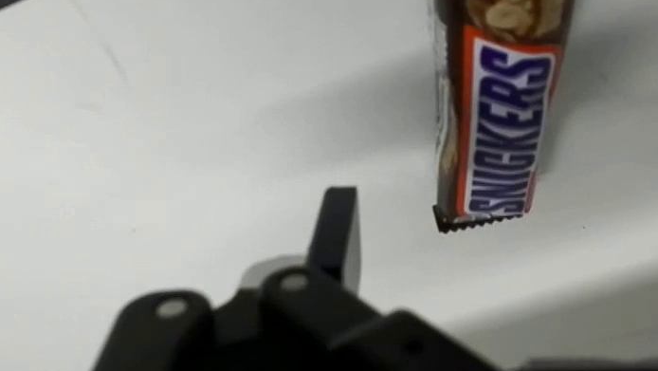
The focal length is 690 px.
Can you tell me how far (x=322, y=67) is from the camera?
0.588ft

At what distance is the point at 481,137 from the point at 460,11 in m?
0.04

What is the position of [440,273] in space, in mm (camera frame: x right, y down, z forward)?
(43, 34, 267)

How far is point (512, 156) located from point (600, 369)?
9.8cm

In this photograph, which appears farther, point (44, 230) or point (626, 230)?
point (626, 230)

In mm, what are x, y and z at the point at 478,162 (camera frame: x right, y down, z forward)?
(41, -6, 185)

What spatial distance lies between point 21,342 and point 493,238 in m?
0.18

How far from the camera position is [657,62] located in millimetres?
184

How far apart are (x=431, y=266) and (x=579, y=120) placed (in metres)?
0.09

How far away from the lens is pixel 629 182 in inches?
9.04

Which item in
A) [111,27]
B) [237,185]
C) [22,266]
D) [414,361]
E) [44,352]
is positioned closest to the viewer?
[414,361]

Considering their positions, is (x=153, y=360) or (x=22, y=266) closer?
(x=153, y=360)

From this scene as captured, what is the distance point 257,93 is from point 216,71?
0.01 m

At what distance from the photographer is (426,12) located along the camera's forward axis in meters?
0.17

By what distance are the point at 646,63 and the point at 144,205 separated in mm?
154

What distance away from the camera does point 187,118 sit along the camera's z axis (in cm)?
19.2

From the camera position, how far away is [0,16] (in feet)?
0.54

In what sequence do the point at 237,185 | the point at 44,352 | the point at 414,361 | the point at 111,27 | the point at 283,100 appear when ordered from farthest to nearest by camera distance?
1. the point at 44,352
2. the point at 237,185
3. the point at 283,100
4. the point at 111,27
5. the point at 414,361

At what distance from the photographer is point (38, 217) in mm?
224

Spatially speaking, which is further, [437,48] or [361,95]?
[361,95]

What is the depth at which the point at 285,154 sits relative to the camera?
0.20 m

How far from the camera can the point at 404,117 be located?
0.643 feet

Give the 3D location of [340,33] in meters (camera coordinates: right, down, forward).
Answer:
(0.003, -0.038, 0.171)
